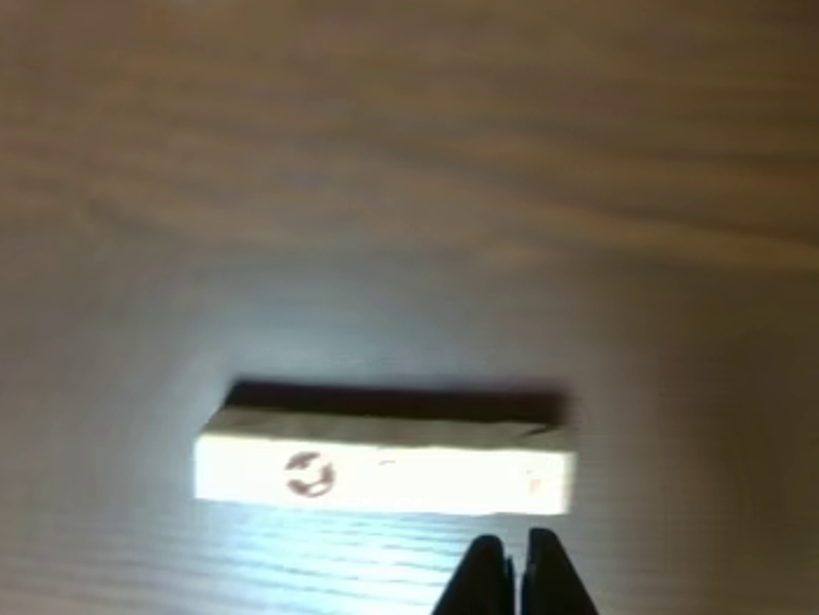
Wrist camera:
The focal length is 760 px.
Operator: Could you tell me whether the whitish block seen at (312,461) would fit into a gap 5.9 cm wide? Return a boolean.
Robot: true
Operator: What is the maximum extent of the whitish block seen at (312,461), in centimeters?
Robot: Around 15.5 cm long.
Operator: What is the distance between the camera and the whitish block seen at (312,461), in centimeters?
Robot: Around 31.2 cm.
